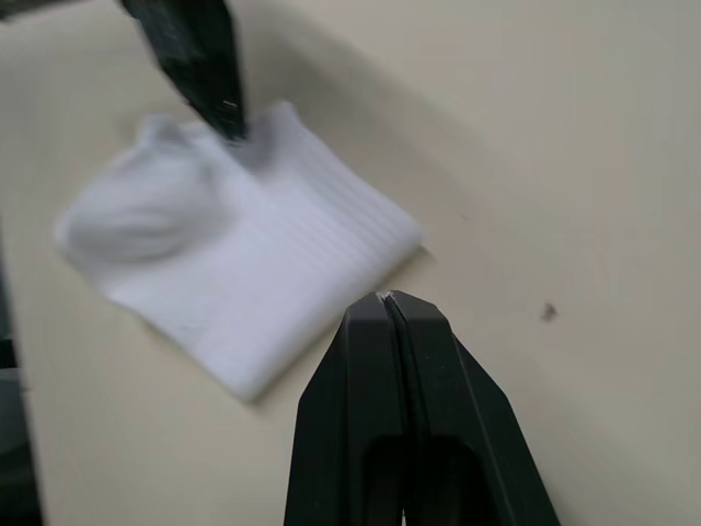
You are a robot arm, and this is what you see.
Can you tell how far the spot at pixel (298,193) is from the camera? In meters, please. Roughly 0.169 metres.
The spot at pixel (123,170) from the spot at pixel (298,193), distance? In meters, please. Roughly 0.071 metres.
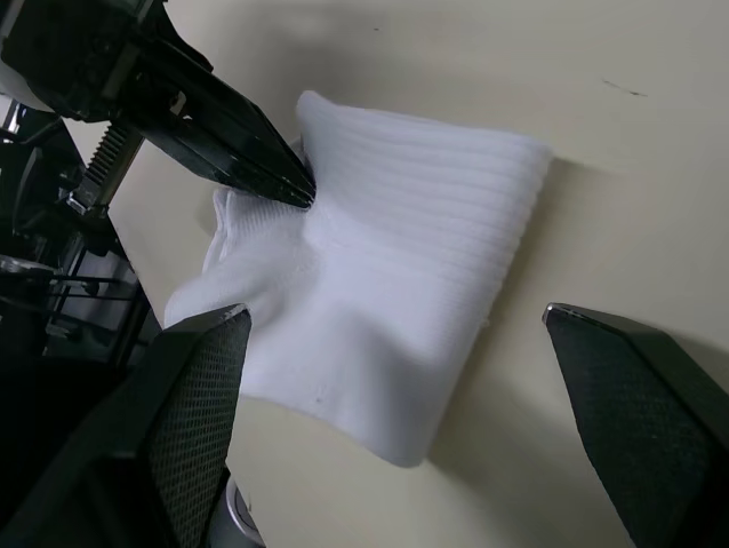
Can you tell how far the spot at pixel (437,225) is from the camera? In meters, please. Roughly 0.116 metres.
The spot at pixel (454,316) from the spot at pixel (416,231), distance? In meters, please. Roughly 0.026 metres.
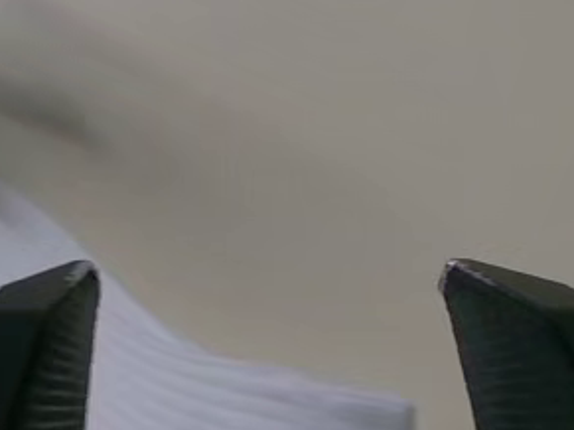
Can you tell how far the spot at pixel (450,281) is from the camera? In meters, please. Roughly 0.108 metres.
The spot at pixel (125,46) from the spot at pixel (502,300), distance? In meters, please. Roughly 0.240 metres.
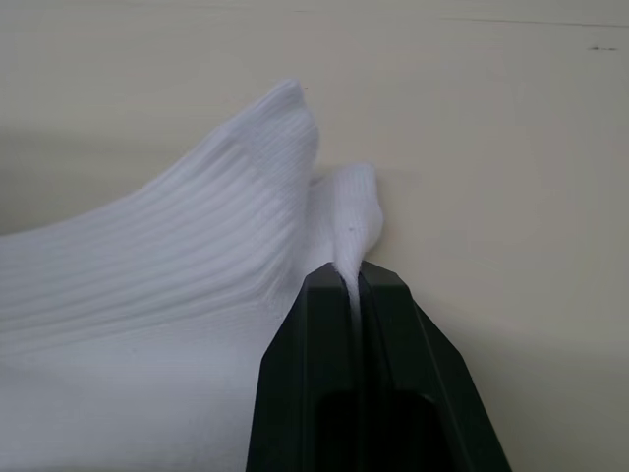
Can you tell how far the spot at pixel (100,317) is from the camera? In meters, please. Roughly 0.099 metres.
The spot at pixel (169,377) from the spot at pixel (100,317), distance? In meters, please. Roughly 0.026 metres.
